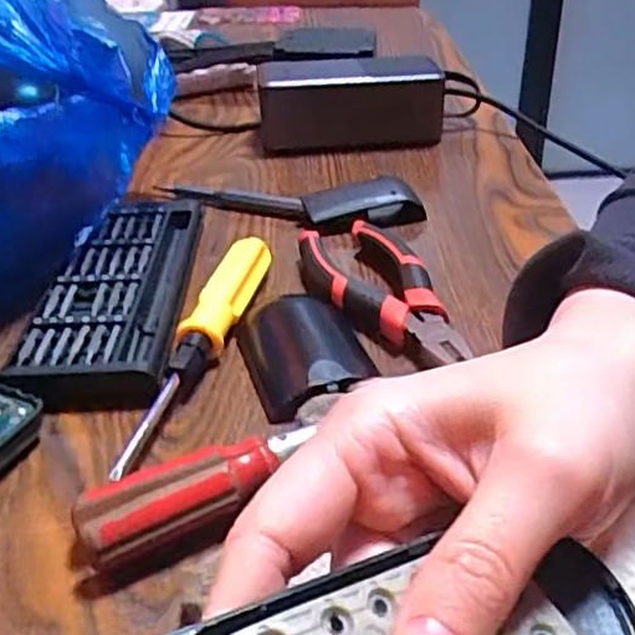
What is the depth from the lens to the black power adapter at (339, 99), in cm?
52.2
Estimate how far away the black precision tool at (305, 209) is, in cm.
43.4
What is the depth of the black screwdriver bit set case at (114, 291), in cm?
34.3
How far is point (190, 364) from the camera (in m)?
0.300
